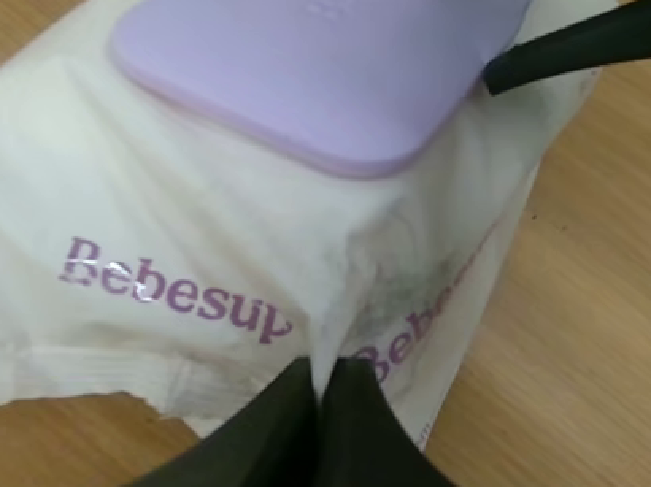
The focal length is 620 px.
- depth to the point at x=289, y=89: 12.3 cm
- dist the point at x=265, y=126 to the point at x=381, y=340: 4.9 cm
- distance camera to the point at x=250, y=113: 11.9 cm
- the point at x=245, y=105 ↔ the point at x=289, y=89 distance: 1.0 cm
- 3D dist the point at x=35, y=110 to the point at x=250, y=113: 4.5 cm
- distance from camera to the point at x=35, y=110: 13.0 cm
